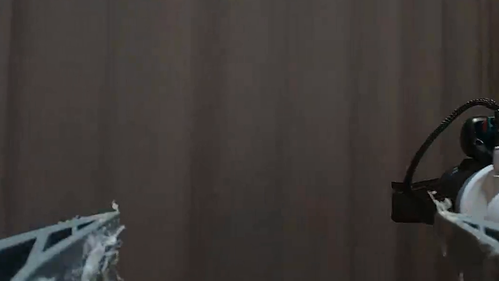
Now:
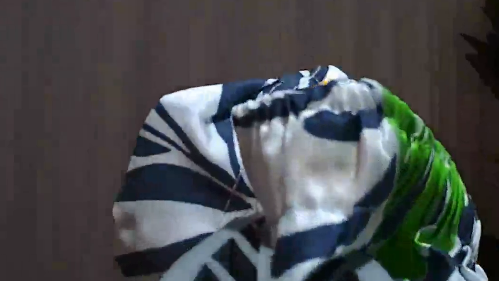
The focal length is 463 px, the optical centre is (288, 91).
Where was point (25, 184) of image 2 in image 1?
[104, 162]
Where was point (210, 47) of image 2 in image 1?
[262, 45]
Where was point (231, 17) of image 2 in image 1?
[281, 17]
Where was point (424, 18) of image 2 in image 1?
[471, 13]
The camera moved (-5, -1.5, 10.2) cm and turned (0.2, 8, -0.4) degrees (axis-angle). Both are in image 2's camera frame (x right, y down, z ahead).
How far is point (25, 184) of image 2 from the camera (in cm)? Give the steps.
Same point in image 1: (104, 162)
Lens distortion: too large to triangulate
Depth by eye ~ 80.1 cm
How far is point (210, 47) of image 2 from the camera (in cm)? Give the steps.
Same point in image 1: (262, 45)
Lens distortion: small
With the camera's turn undone = (262, 45) rotated by (-0.2, -8, 0.4) degrees = (197, 45)
Parallax in x = 197 - 210 = -13 px
Pixels from centre = 197 - 288 = -91 px
Depth = (focal length * move right - pixels from centre * move ahead) / parallax = (463 * (-5) - (-91) * 10.2) / (-13) = (-2315 - (-928.2)) / (-13) = -1386.8 / (-13) = 106.7 cm
